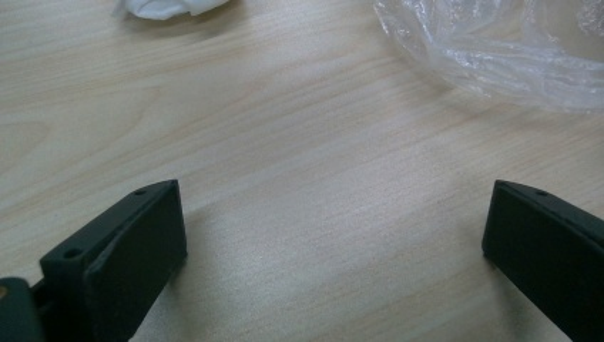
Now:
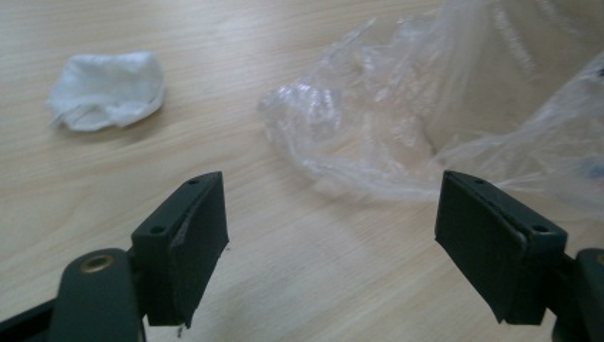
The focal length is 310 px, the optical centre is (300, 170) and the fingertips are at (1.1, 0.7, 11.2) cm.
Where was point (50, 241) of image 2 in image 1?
[118, 147]
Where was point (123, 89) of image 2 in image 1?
out of view
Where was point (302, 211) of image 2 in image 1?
[432, 128]
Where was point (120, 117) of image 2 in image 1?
[194, 1]
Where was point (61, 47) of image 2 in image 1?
out of view
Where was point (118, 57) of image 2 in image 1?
out of view
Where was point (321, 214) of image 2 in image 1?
[459, 133]
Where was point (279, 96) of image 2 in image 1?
out of view
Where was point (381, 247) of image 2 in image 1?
[553, 182]
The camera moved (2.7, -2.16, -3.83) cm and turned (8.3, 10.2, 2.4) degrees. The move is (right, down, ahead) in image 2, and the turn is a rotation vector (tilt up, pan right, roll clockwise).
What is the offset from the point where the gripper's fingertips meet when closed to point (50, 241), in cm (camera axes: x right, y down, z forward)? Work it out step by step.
In image 1: (118, 147)
Lens distortion: small
With the camera's turn undone = (118, 147) rotated by (-8.3, -10.2, -2.4) degrees = (34, 202)
Shift in y = 202 - 241 = -39 px
Pixels from centre = 202 - 170 = 32 px
Depth = (focal length * move down - pixels from centre * move ahead) / shift = (310 * (-2.16) - 32 * (-3.83)) / (-39) = (-669.6 - (-122.56)) / (-39) = -547.04 / (-39) = 14.0 cm
Right of the camera ~ -11.5 cm
Down from the camera ~ 3.3 cm
From the fingertips = (right, down, depth) - fingertips = (-11.5, 3.3, 14.0) - (1.1, 0.7, 11.2) = (-12.6, 2.6, 2.8) cm
Between the fingers? no
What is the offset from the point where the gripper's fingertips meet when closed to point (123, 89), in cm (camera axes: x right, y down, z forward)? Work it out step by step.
In image 1: out of view, so can't triangulate
Depth ~ 16.3 cm
Right of the camera = (x - centre x) * depth / focal length = (123 - 300) * 16.3 / 310 = -9.3 cm
Down from the camera = (y - centre y) * depth / focal length = (89 - 170) * 16.3 / 310 = -4.3 cm
From the fingertips = (right, down, depth) - fingertips = (-9.3, -4.3, 16.3) - (1.1, 0.7, 11.2) = (-10.4, -5.0, 5.1) cm
Between the fingers? no
